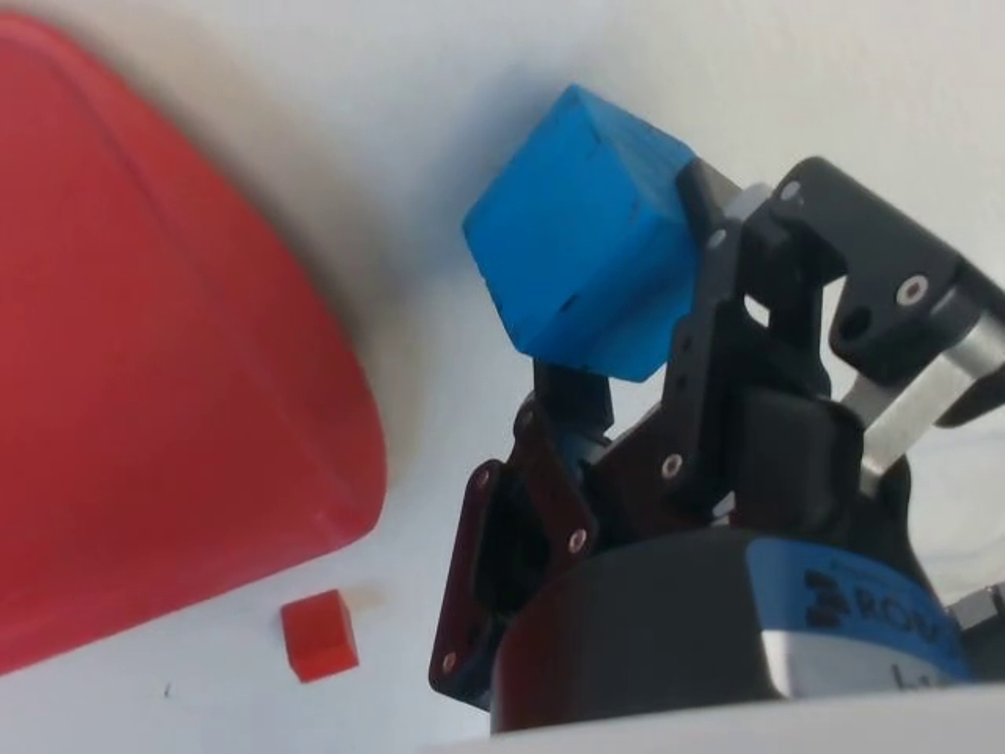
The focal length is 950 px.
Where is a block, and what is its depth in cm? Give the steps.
Position in the image: (316, 621)
Opposite edges: (309, 597), (329, 675)
Size in pixels = √((329 - 309)² + (675 - 597)²) = 81 px
Real size ≈ 3.8 cm
Depth = focal length · real size / size in pixels = 950 · 3.8 / 81 = 44.6 cm
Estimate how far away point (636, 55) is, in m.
0.283
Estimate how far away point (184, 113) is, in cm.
25.5
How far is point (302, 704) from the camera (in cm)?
55.4
